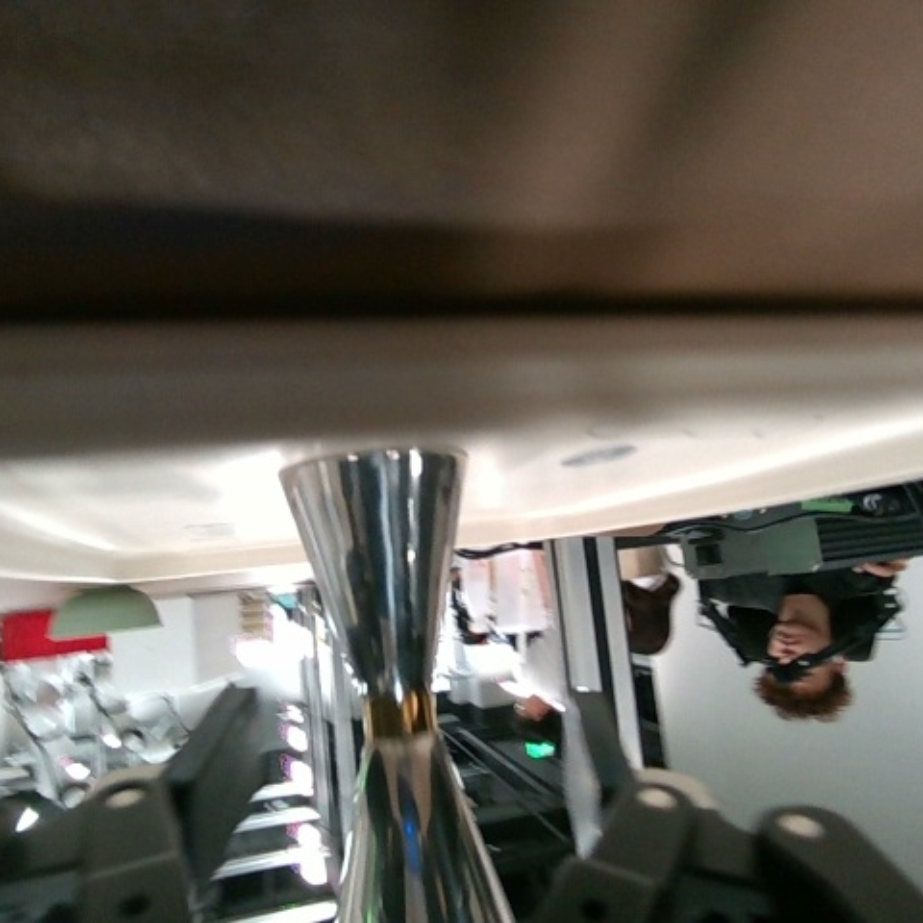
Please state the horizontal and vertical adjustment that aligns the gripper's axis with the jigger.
left 0.6 centimeters; up 5.7 centimeters
